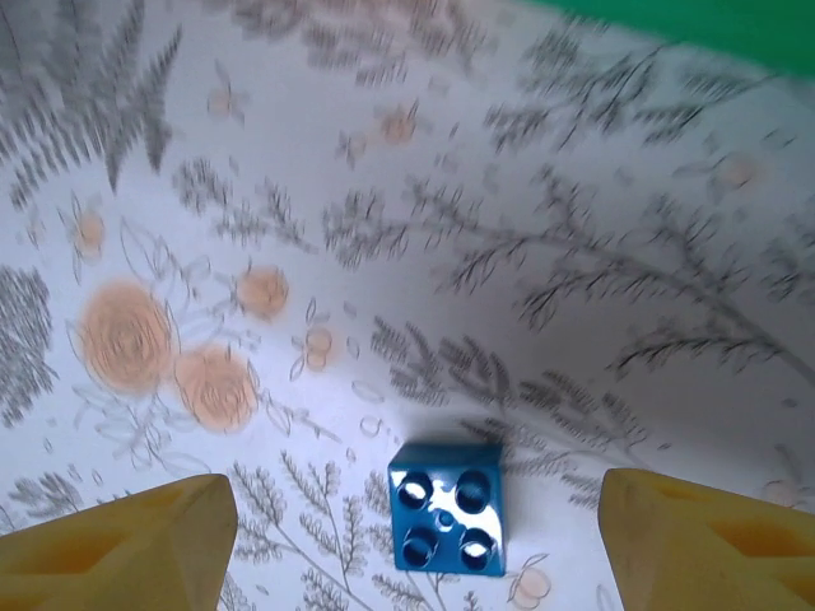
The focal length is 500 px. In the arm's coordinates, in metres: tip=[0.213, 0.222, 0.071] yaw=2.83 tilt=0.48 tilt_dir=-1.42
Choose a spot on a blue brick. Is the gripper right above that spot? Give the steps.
Blue brick: pixel (446, 484)
Where the gripper would land: (461, 418)
Offset right in the picture ≈ -0.002 m
Offset up in the picture ≈ -0.014 m
Picture right, in the arm's axes = (cos(yaw), sin(yaw)) = (cos(2.83), sin(2.83)) = (-0.952, 0.307)
Picture up, in the arm's axes = (-sin(yaw), cos(yaw)) = (-0.307, -0.952)
Move = offset right * picture right + offset up * picture up = -0.002 * (-0.952, 0.307) + (-0.014) * (-0.307, -0.952) = (0.006, 0.013) m
New position = tip + move = (0.213, 0.222) + (0.006, 0.013) = (0.219, 0.235) m
Distance to move = sqrt(0.006^2 + 0.013^2) = 0.014 m
Lined up (within 0.02 m)? 0.014 < 0.02, so yes
